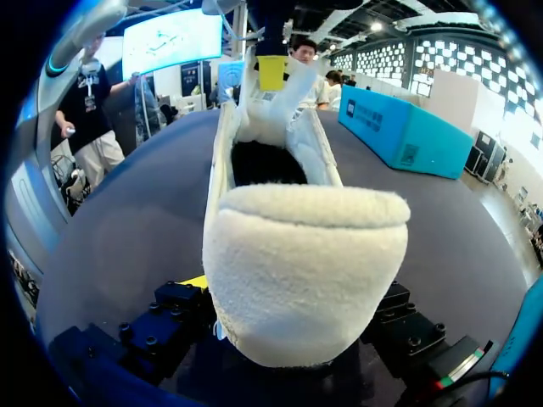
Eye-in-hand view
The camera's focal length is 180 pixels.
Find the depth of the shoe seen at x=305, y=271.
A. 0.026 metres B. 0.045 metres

B

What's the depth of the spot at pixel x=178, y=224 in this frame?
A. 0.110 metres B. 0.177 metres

B

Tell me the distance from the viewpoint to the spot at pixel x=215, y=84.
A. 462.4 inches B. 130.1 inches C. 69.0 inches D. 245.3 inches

B

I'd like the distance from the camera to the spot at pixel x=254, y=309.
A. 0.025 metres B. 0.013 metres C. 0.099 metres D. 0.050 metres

D

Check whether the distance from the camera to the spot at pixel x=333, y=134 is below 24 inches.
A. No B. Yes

B

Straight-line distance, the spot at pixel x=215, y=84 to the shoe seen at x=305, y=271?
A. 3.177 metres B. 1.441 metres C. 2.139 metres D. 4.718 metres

D

